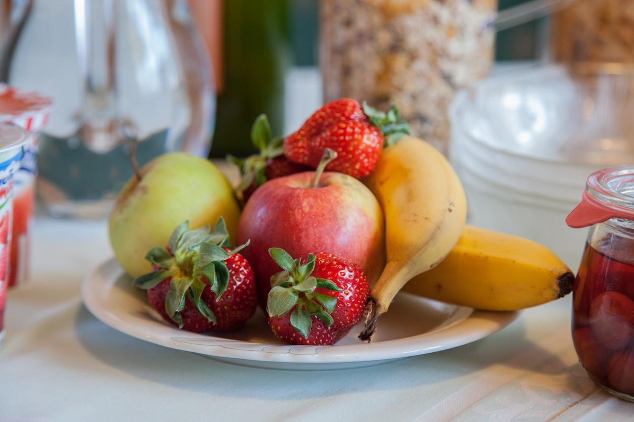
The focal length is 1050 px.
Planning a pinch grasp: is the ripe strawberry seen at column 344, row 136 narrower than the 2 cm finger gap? No
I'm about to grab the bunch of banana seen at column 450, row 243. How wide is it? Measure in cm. 10.7 cm
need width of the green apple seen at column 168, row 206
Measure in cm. 7.0 cm
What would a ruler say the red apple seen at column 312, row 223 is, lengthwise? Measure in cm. 7.3 cm
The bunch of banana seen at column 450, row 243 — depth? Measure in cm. 53.0 cm
